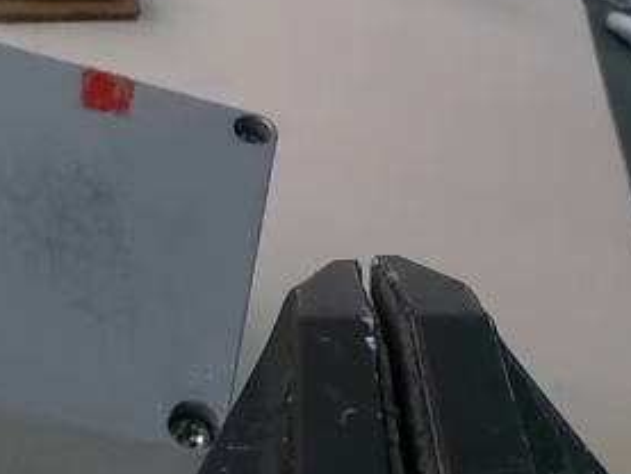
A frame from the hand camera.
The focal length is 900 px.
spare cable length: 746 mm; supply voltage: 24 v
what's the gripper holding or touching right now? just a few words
nothing that i can see

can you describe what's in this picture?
a black two-fingered gripper reaches up from the bottom of the view over a pale, plain surface. to its left is a flat grey panel with a red mark near its top edge and recessed holes at two corners. a bit of something brown shows at the top left, and there's a dark strip with a small white object at the top right.

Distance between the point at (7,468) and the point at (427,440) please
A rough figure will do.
About 3 in

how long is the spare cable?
746 mm

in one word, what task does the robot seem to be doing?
unclear

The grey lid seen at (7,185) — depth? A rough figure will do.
About 5 in

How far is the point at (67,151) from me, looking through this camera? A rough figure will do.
About 6 in

